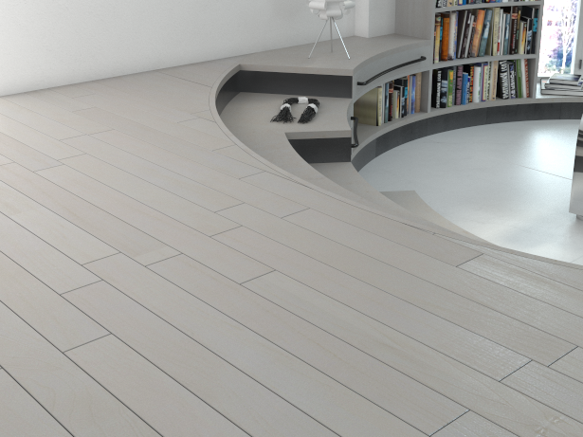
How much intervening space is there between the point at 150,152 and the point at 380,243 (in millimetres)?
1251

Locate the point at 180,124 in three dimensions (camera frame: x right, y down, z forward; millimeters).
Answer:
(-501, -425, 3789)

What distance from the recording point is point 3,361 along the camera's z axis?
77.5 inches

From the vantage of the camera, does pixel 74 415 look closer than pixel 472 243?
Yes

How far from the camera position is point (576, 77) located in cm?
645

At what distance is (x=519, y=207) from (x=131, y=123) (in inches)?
87.6

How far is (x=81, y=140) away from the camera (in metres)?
3.57

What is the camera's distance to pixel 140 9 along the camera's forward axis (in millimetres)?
4686

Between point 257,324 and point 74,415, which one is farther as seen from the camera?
point 257,324

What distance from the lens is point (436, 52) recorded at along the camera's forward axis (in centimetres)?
585

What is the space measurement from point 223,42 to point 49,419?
3.69 m

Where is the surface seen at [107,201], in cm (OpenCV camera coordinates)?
(-63, -6, 291)

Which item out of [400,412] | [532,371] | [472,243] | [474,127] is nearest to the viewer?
[400,412]

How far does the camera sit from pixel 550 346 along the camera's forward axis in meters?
2.00

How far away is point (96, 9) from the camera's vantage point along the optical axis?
4.51 metres

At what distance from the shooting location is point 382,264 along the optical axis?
243 cm

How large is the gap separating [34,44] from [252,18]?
1.45 meters

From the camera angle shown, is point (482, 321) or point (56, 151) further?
point (56, 151)

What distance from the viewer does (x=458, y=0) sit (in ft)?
18.9

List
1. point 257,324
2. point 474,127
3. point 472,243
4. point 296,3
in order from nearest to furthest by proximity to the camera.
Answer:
1. point 257,324
2. point 472,243
3. point 296,3
4. point 474,127

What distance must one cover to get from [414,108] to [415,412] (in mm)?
4345

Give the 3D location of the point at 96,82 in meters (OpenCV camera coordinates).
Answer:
(-1.06, -0.74, 4.57)

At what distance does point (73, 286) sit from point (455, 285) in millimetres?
1041
